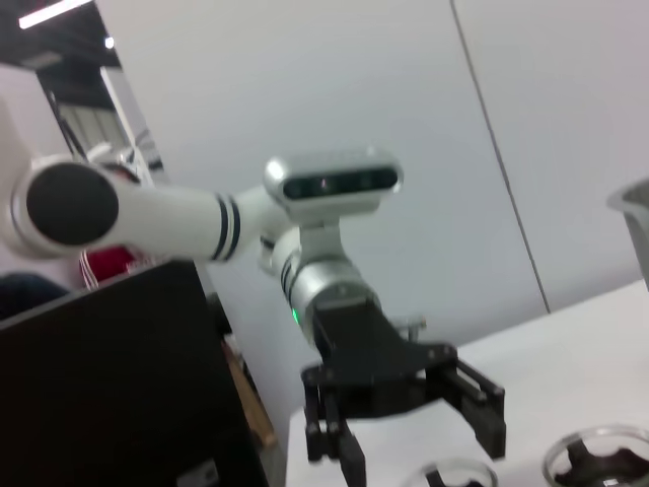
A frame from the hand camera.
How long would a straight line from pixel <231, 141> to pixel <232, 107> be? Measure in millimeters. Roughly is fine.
Close to 42 mm.
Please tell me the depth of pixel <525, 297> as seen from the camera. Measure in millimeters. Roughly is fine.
Depth: 813 mm.
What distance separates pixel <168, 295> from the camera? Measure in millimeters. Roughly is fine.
I'd say 712 mm.
